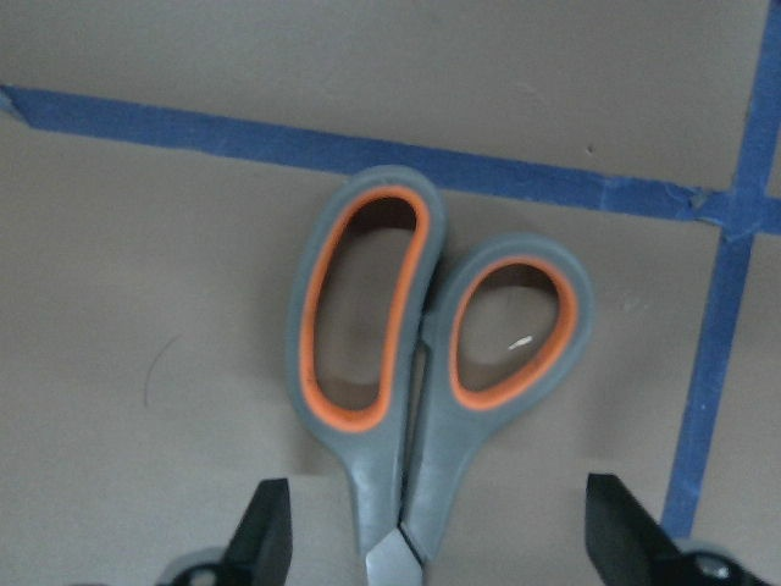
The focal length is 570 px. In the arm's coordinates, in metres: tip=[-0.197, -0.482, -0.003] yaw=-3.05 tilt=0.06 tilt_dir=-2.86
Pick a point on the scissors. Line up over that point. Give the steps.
Scissors: pixel (403, 506)
Going straight down, the gripper lands at: (434, 497)
Offset right in the picture ≈ -0.009 m
Offset up in the picture ≈ -0.002 m
Picture right, in the arm's axes = (cos(yaw), sin(yaw)) = (cos(-3.05), sin(-3.05)) = (-0.996, -0.091)
Picture up, in the arm's axes = (-sin(yaw), cos(yaw)) = (0.091, -0.996)
Move = offset right × picture right + offset up × picture up = -0.009 × (-0.996, -0.091) + (-0.002) × (0.091, -0.996) = (0.009, 0.003) m
New position = tip + move = (-0.197, -0.482) + (0.009, 0.003) = (-0.188, -0.479) m
Length of the move = √(0.009² + 0.003²) = 0.009 m
Lined up to begin with (within 0.02 m)? 0.009 < 0.02, so yes
